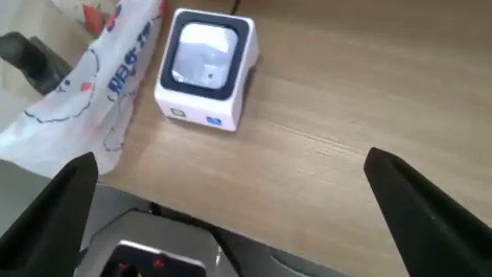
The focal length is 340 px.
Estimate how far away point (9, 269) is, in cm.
7.8
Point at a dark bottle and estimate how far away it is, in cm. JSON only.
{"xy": [26, 53], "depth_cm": 34.2}
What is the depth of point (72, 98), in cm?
35.5
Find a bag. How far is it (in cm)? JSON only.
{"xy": [19, 127], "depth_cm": 34.2}
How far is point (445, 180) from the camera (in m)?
0.354
